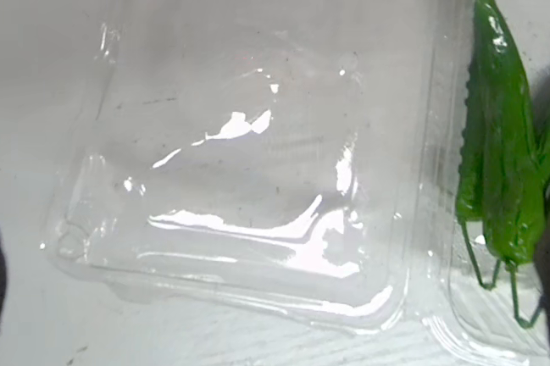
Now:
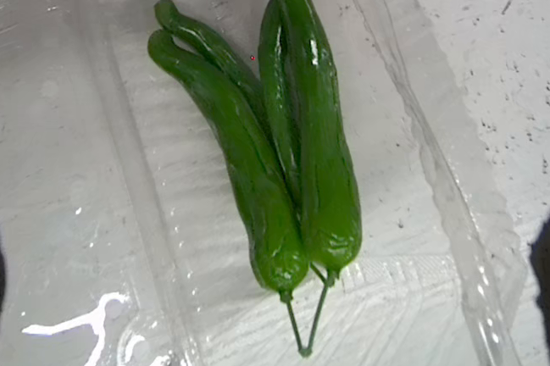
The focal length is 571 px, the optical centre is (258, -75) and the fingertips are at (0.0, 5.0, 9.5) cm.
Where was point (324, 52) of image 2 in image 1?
[510, 50]
